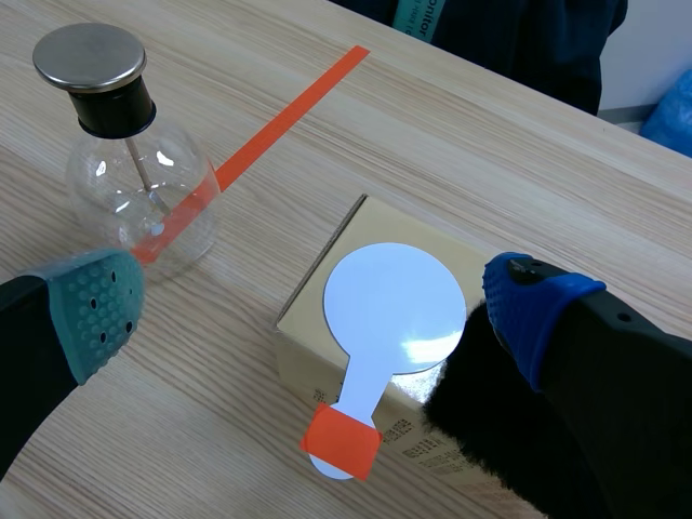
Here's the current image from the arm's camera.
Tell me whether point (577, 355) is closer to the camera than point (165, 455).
Yes.
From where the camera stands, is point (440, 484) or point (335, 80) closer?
Point (440, 484).
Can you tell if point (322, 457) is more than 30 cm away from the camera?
No.
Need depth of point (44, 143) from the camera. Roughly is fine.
About 37 cm.
